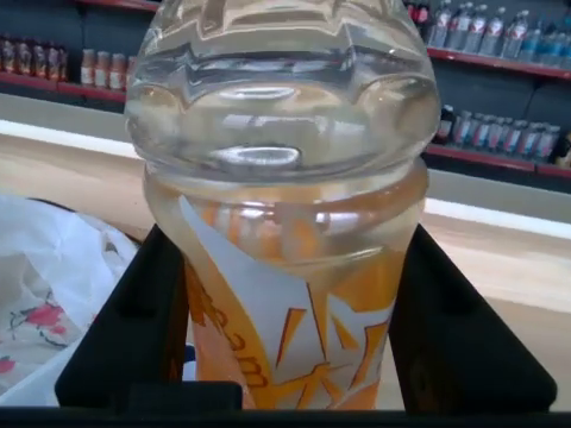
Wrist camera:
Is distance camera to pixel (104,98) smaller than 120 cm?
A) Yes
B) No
B) No
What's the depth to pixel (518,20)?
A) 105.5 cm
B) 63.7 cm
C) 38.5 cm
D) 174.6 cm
D) 174.6 cm
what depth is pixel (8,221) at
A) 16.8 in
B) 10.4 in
A) 16.8 in
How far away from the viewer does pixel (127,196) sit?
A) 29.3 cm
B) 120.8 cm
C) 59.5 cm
C) 59.5 cm
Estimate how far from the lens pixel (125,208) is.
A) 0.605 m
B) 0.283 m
A) 0.605 m
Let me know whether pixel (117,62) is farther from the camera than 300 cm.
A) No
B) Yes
A) No
